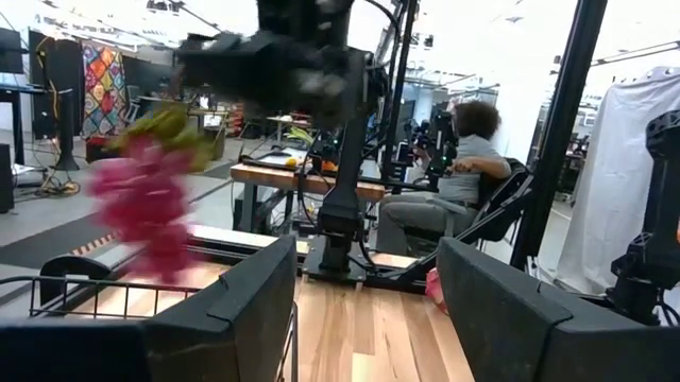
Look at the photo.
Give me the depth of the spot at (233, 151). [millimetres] ~5545 mm
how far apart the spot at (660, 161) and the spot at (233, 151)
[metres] ~5.485 m
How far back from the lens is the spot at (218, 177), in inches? ~179.0 in
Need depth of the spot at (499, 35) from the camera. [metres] ~4.599 m
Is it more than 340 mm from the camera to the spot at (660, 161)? Yes
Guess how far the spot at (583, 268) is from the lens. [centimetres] ~274.8 cm
